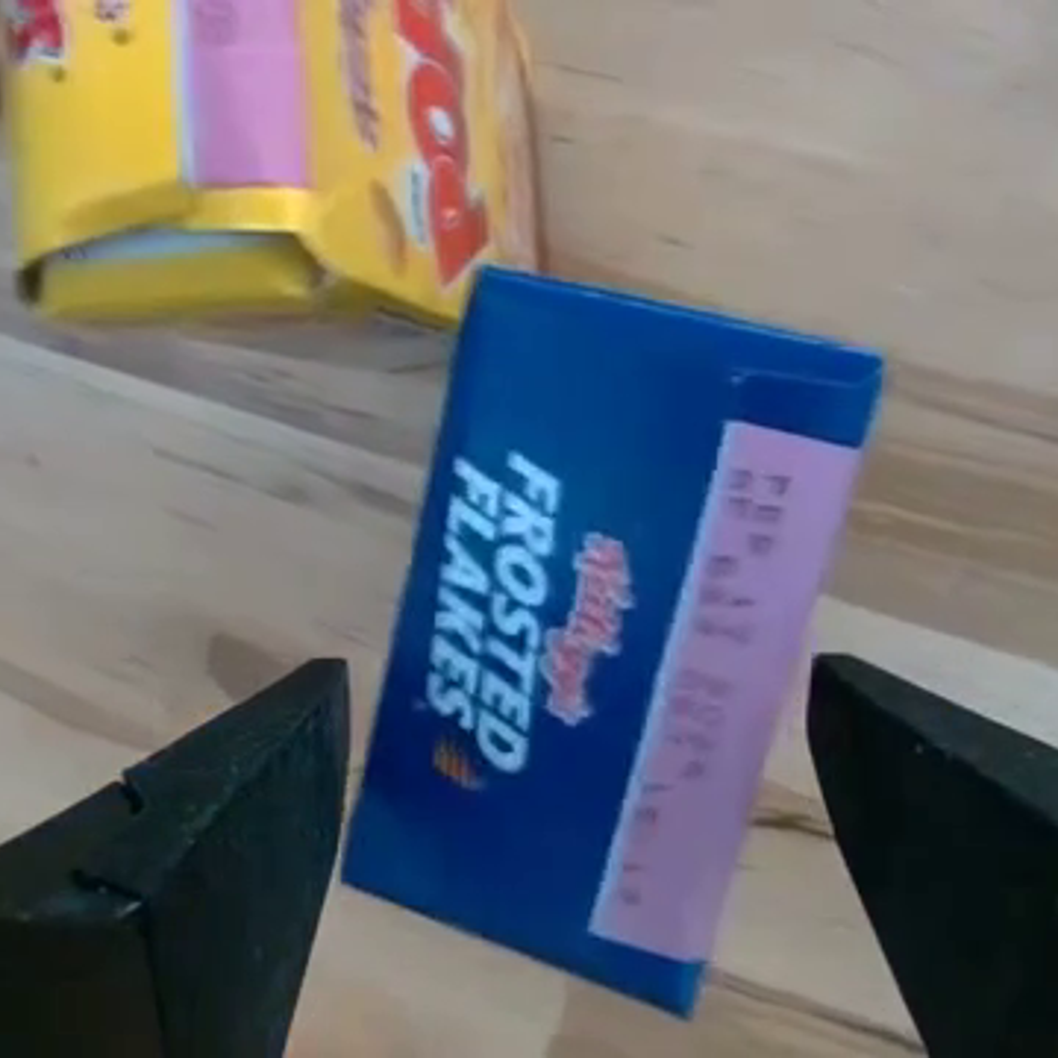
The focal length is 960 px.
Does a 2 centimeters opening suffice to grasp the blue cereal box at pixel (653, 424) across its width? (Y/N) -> N.
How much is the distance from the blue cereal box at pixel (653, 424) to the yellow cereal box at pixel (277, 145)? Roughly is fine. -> 5 centimeters.
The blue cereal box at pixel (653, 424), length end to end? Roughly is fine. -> 7 centimeters.
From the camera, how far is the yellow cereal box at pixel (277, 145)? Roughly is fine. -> 10 centimeters.
